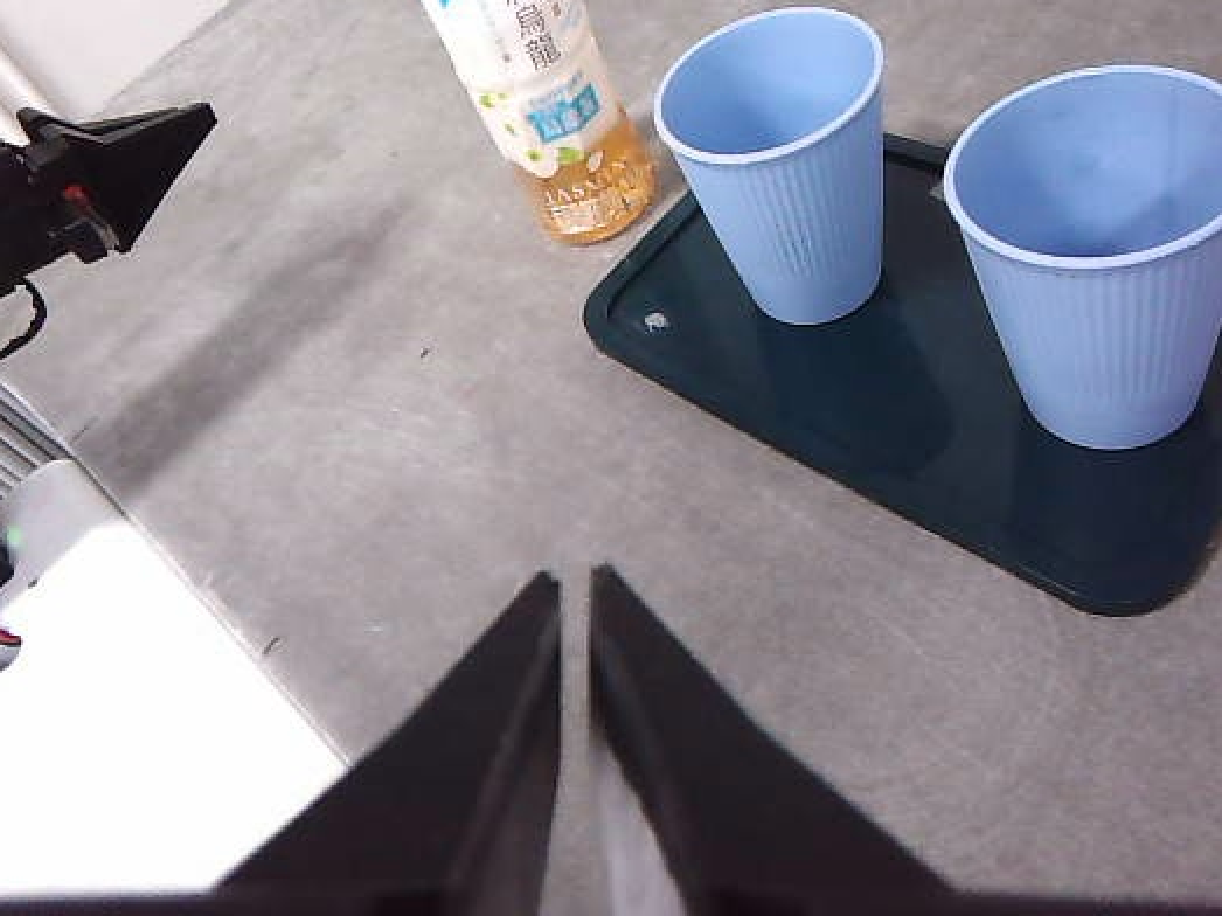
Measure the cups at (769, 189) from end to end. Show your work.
True size ≈ 12.1 cm
Edges: (769, 12), (769, 316)
Size in pixels = 316 − 12 = 304 px
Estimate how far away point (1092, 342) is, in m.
0.311
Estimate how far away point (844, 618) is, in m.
0.362
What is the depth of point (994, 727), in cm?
32.4
